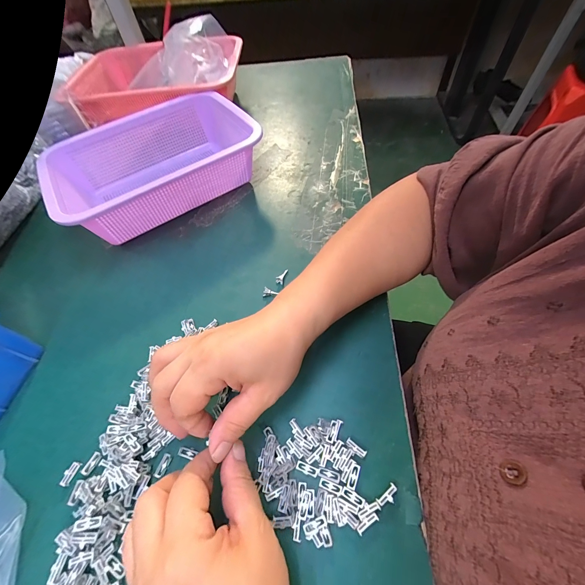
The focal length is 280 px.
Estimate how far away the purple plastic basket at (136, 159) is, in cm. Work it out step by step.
Opposite edges: (46, 213), (261, 126)
Physical size ≈ 32.2 cm
Size in pixels = √((261 - 46)² + (213 - 126)²) = 232 px
Depth = focal length · physical size / size in pixels = 280 · 32.2 / 232 = 38.9 cm
